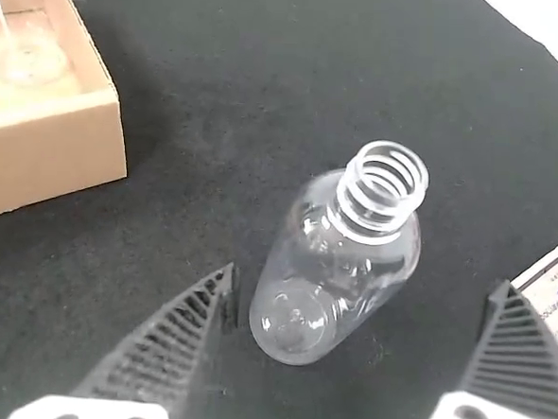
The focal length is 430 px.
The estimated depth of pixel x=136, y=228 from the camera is 20 cm.
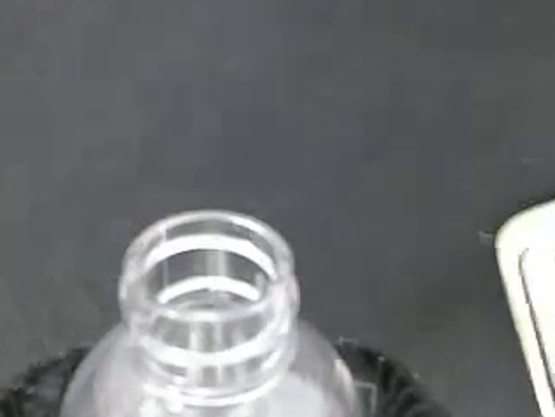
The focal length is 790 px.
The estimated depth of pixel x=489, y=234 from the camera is 20 cm.
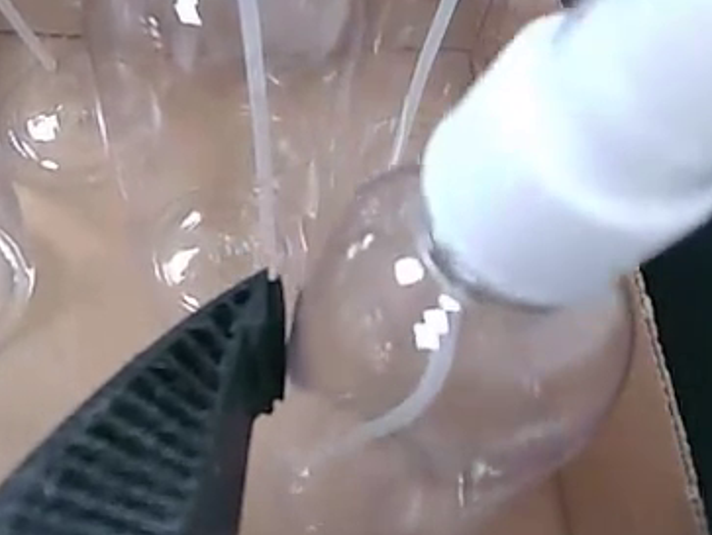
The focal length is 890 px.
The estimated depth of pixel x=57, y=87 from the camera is 22 cm.
